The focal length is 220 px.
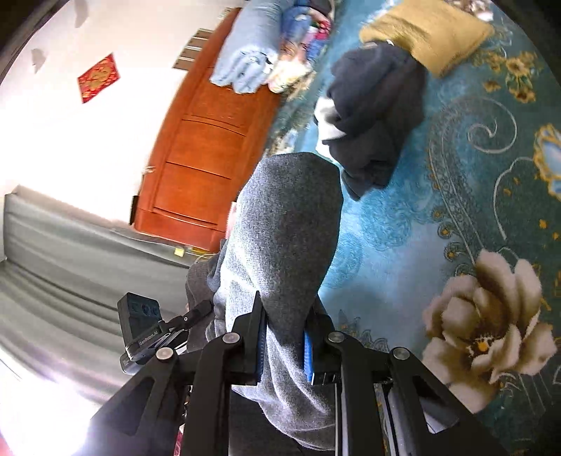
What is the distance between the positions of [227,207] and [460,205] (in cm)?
109.4

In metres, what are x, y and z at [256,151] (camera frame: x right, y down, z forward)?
(-0.129, -0.487, 1.115)

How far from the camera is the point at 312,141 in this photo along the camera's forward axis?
59.4cm

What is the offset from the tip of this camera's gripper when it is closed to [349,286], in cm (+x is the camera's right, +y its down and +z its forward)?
(11.1, 4.0, 19.7)

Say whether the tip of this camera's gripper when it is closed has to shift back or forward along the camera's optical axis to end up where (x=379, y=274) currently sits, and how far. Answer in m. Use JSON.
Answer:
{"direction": "forward", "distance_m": 0.145}

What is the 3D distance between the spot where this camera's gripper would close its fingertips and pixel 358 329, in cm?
20.8

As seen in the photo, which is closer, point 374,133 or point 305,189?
point 305,189

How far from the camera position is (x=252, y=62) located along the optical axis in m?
0.694

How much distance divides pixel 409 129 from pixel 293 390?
1.166 ft

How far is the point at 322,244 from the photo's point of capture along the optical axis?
10.0cm

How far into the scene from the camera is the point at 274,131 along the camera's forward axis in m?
1.011

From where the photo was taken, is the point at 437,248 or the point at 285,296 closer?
the point at 285,296

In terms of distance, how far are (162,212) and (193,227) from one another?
20.1cm

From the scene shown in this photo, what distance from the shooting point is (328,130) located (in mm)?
304

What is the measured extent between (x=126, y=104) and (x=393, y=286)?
1610mm

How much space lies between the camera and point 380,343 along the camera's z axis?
0.751ft

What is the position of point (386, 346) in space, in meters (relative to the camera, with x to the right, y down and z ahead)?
(0.133, 0.135, 0.219)

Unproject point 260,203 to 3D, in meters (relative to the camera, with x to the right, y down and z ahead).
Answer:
(-0.009, -0.017, 0.101)

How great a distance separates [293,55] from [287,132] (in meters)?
0.393

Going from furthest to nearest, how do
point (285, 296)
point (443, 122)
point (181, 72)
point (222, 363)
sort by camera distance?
point (181, 72) → point (443, 122) → point (285, 296) → point (222, 363)

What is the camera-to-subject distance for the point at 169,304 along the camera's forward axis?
129.9 cm

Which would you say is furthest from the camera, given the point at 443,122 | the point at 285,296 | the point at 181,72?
the point at 181,72

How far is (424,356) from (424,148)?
0.885ft

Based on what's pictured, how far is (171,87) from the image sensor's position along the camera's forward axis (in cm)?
96.9

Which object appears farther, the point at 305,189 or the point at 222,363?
the point at 305,189

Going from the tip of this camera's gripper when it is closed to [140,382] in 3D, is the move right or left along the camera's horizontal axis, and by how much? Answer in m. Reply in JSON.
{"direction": "left", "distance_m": 0.047}

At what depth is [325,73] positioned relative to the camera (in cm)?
61.3
